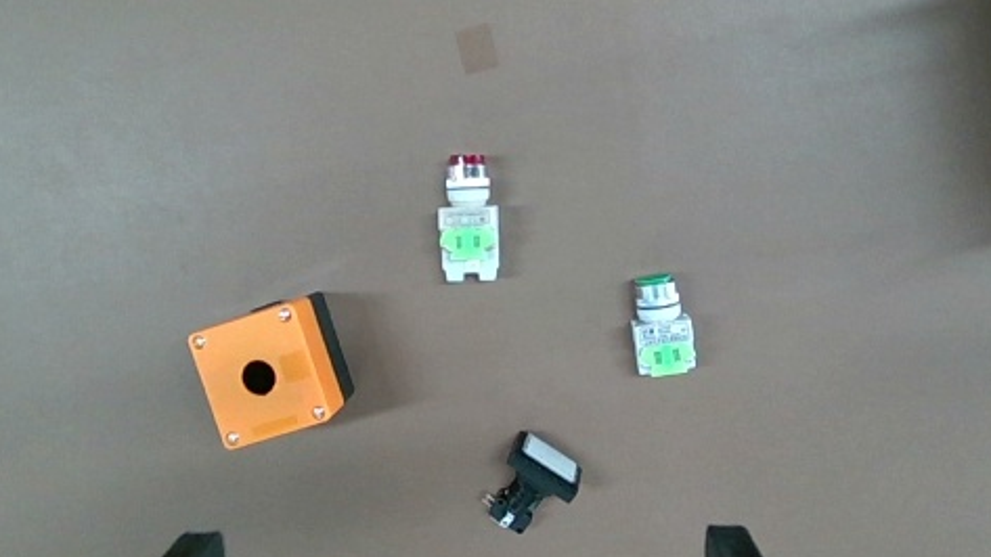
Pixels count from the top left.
Q1. If the red button at <468, 225> were turned to face away from the green-tipped switch at <663, 327>, which way would it face in the image, right or left?
A1. left

Q2. If this shot were printed on clear film and looked at from the back, would the green-tipped switch at <663, 327> appear on the right or left of the red button at <468, 225>?
A2. left

